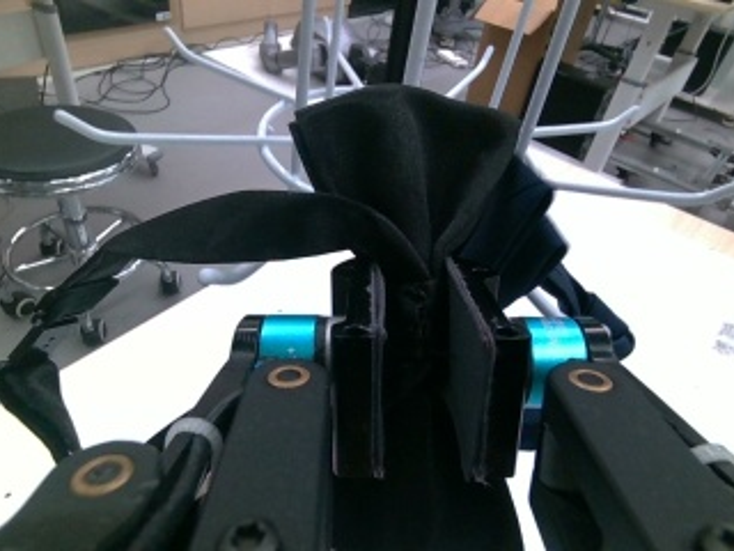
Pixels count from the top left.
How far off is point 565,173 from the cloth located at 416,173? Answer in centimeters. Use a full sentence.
As the crow flies, the cloth located at 416,173 to point 565,173 is 64 cm.
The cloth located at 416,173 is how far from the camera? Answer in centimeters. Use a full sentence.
Along the camera's viewing axis, the cloth located at 416,173 is 9 cm out.
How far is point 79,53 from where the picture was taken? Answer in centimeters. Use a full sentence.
Seen from the camera, point 79,53 lies at a depth of 215 cm.
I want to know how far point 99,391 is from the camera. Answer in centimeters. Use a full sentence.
Relative to the camera, point 99,391 sits at a depth of 33 cm.
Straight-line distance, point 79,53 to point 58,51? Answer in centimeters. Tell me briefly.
distance from point 79,53 to point 58,51 is roughly 76 cm
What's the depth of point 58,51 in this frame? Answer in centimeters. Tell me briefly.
The camera depth at point 58,51 is 152 cm.
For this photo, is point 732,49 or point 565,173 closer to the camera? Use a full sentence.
Of point 732,49 and point 565,173, the one in front from the camera's view is point 565,173.
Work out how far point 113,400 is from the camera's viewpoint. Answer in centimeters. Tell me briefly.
The camera sees point 113,400 at a depth of 32 cm.
